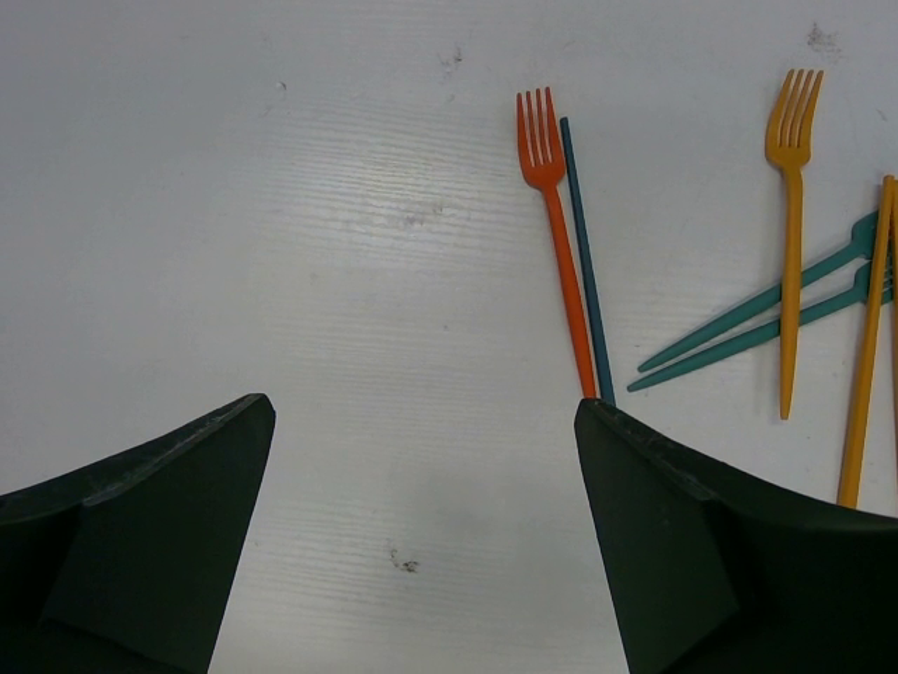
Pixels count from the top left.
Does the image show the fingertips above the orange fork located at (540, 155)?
Nope.

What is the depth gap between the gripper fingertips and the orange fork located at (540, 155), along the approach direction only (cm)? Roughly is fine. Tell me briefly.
About 18 centimeters.

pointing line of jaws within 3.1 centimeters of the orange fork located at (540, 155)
Nope

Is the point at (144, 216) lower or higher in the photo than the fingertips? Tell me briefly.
The point at (144, 216) is higher in the photo.

